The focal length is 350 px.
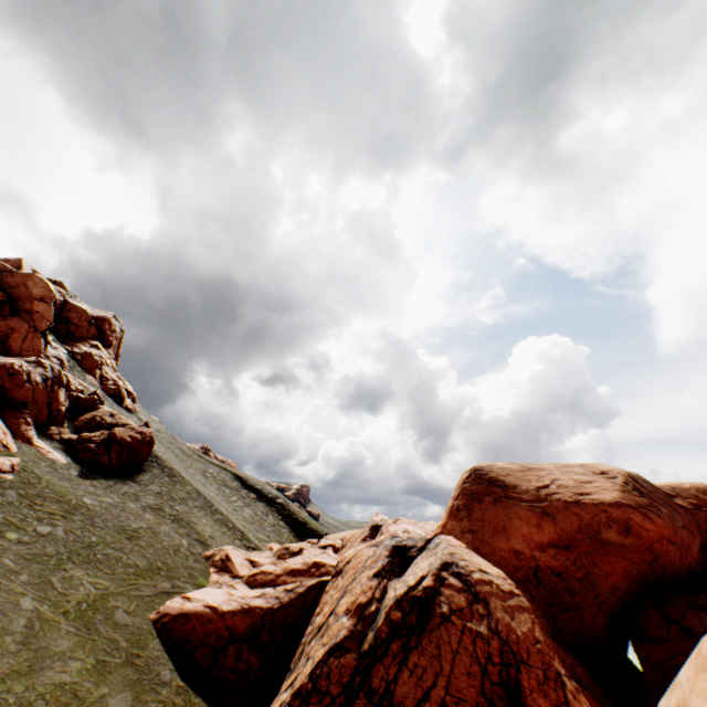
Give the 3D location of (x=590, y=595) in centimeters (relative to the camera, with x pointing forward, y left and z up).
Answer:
(1652, -1107, -1133)

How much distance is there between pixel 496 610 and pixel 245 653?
13.9 m

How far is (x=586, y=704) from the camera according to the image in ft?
39.3

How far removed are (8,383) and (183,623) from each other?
24.1 meters

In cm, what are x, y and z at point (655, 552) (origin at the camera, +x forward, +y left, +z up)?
(1703, -1456, -961)

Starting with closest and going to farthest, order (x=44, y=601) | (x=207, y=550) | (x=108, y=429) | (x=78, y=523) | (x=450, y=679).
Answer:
(x=450, y=679), (x=44, y=601), (x=78, y=523), (x=207, y=550), (x=108, y=429)

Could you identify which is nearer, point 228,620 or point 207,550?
point 228,620

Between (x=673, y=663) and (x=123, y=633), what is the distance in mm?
23638

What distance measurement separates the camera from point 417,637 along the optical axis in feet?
46.9

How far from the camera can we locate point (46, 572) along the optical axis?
1833cm

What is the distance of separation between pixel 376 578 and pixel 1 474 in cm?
2469

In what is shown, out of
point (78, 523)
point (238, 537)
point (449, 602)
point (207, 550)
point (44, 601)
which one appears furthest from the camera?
point (238, 537)

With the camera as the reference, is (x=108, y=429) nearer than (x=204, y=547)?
No

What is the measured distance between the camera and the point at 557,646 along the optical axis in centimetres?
1394

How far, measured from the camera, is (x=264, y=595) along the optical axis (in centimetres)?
2170

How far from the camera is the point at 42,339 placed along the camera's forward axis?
3991 cm

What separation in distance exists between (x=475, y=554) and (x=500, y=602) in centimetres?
371

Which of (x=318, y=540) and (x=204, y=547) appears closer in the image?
(x=204, y=547)

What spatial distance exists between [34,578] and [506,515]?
2400 cm

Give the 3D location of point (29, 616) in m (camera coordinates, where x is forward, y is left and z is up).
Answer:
(15.48, 14.19, -11.53)

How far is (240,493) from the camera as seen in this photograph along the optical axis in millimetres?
56812

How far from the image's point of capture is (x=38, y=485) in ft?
79.2

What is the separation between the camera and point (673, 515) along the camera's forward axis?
1867 cm
